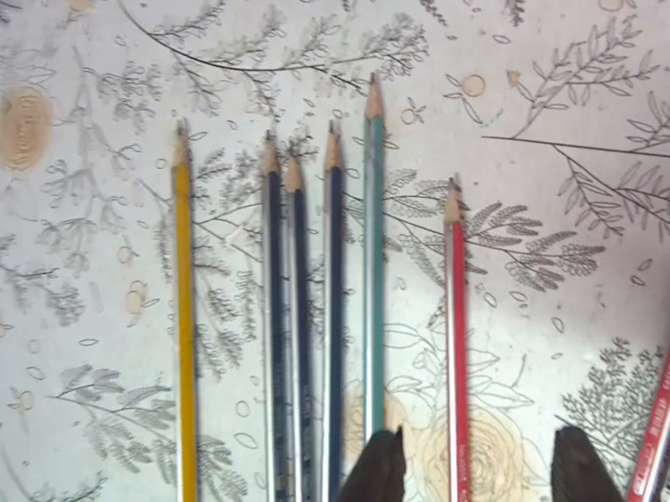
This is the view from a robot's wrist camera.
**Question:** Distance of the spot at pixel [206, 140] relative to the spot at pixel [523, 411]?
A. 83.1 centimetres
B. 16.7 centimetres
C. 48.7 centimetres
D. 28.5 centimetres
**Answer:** B. 16.7 centimetres

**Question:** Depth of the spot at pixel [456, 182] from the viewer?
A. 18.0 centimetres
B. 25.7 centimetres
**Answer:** A. 18.0 centimetres

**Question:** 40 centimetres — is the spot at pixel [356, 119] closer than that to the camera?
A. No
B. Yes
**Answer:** B. Yes

